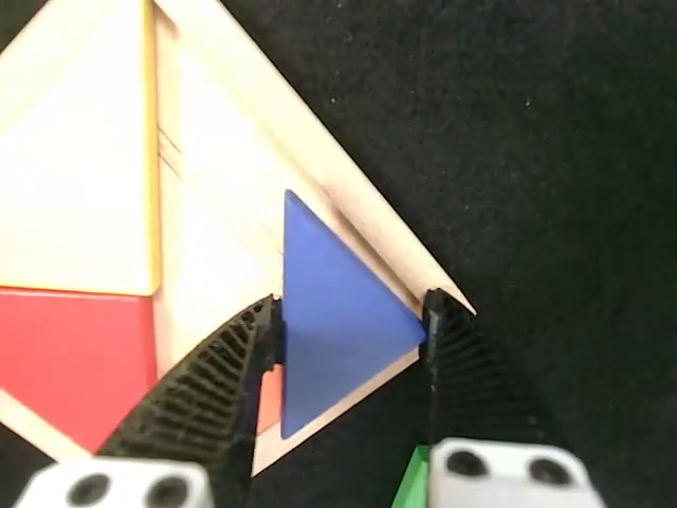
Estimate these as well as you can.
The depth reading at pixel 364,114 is 12.0 centimetres.
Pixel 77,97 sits 11.1 centimetres from the camera.
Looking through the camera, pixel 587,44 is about 11.6 centimetres away.
